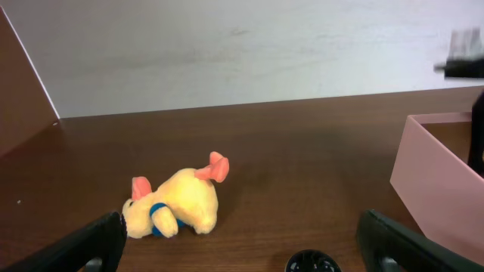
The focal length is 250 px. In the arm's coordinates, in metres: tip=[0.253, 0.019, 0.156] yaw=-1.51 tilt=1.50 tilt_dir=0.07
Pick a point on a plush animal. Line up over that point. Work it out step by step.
Plush animal: at (182, 204)
Spot straight below the gripper: below the picture
Error right in the picture ≈ -0.082 m
Error up in the picture ≈ 0.140 m
Picture right, in the arm's axes = (cos(yaw), sin(yaw)) = (cos(-1.51), sin(-1.51)) = (0.061, -0.998)
Picture up, in the arm's axes = (-sin(yaw), cos(yaw)) = (0.998, 0.061)
Move = error right · picture right + error up · picture up = -0.082 · (0.061, -0.998) + 0.140 · (0.998, 0.061) = (0.135, 0.090) m
Goal = tip + move = (0.253, 0.019) + (0.135, 0.090) = (0.388, 0.109) m
Length of the move = √(0.135² + 0.090²) = 0.162 m
Lined up to begin with (within 0.02 m)? 0.162 ≥ 0.02, so no
